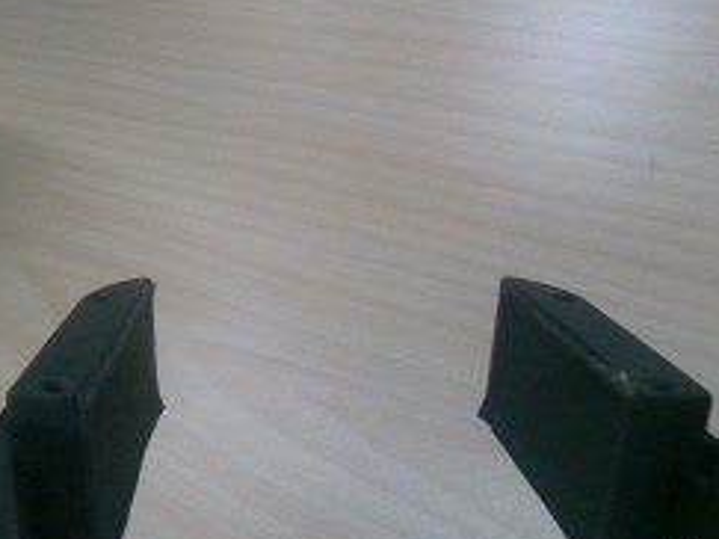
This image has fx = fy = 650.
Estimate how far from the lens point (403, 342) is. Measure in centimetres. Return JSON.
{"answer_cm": 20.4}

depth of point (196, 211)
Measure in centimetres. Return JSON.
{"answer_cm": 24.5}

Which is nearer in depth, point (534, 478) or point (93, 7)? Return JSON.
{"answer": "point (534, 478)"}

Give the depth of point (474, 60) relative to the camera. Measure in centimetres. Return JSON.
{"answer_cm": 27.1}

